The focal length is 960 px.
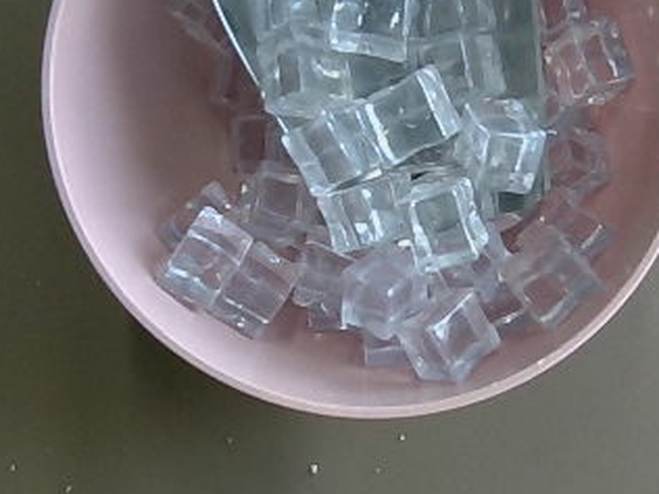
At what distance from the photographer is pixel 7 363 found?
0.400 meters

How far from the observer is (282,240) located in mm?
337

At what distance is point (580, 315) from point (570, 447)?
103mm

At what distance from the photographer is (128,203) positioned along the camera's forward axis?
1.078ft

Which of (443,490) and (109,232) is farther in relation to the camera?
(443,490)

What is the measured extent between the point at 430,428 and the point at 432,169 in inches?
4.98

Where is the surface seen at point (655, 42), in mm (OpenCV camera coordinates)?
(105, -66, 307)

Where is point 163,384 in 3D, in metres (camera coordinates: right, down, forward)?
(-0.066, 0.056, 0.393)

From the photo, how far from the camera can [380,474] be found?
382 millimetres

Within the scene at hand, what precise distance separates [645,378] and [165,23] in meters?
0.225

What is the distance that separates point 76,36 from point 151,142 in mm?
49

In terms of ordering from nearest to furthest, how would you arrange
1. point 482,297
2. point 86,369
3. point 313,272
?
point 482,297 < point 313,272 < point 86,369

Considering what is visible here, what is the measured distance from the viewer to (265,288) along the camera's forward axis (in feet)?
1.085

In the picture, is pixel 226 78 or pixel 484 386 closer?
pixel 484 386

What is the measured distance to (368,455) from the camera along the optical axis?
1.257 ft

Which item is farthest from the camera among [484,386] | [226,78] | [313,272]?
[226,78]

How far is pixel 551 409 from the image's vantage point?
1.235 feet

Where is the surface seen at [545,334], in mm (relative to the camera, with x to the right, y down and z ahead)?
(69, 28, 301)

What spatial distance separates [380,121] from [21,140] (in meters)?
0.174

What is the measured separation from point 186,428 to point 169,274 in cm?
9.2

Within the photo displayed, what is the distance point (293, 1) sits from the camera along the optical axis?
308 mm

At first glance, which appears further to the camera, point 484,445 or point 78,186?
point 484,445

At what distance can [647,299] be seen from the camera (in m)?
0.375
